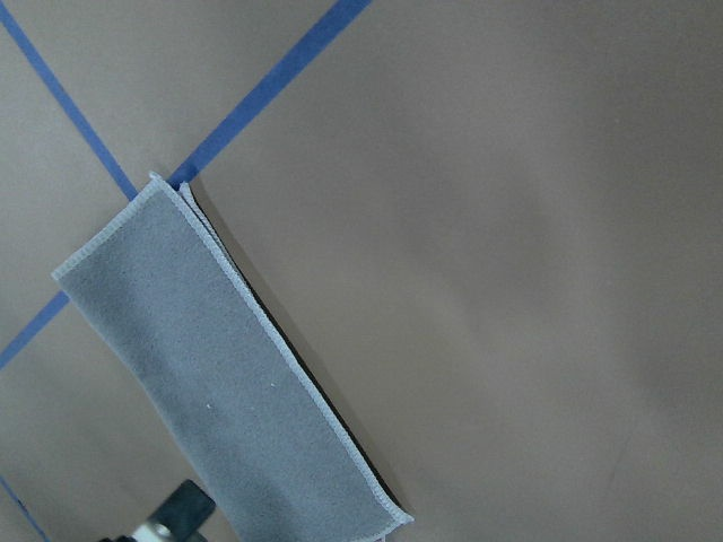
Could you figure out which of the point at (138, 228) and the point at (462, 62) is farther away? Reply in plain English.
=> Between the point at (138, 228) and the point at (462, 62), the object deeper in the scene is the point at (138, 228).
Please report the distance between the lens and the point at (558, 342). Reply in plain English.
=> The camera is separated from the point at (558, 342) by 9.1 inches.
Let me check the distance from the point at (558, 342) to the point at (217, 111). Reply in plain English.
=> The point at (217, 111) lies at a distance from the point at (558, 342) of about 7.8 inches.
